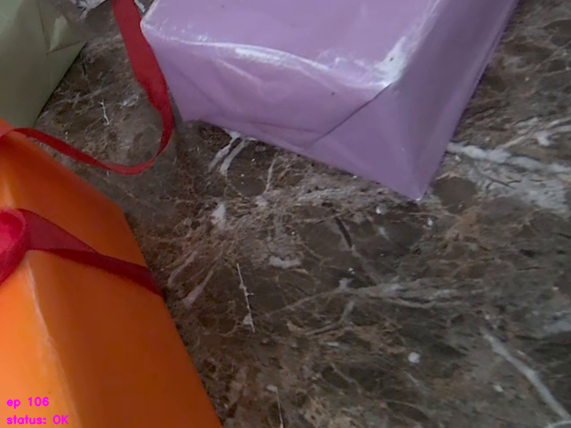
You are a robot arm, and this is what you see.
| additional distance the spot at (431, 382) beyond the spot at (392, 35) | 3.2cm |
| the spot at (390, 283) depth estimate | 21.4cm |
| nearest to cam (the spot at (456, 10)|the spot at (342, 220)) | the spot at (456, 10) |
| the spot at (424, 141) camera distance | 19.5cm |
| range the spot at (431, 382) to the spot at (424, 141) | 8.9cm |
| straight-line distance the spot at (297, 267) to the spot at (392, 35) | 10.7cm |
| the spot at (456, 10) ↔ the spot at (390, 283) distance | 10.4cm |
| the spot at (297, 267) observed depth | 22.7cm |
